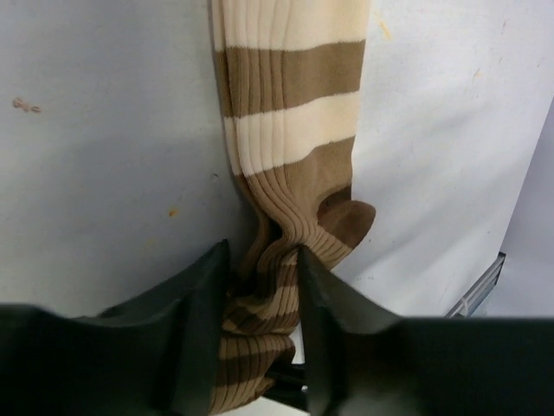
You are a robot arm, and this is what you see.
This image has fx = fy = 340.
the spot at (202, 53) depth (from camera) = 0.11 meters
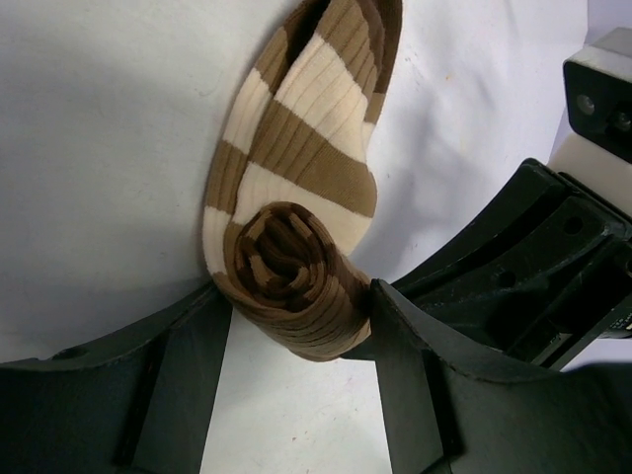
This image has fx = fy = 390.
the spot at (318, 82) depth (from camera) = 0.14 meters
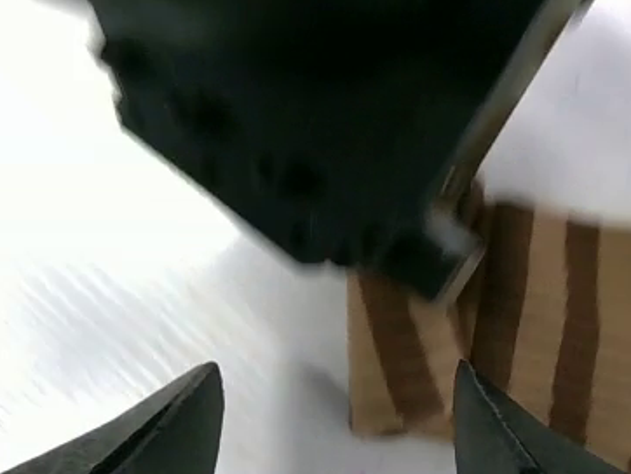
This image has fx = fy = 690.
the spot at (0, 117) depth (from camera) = 0.21 meters
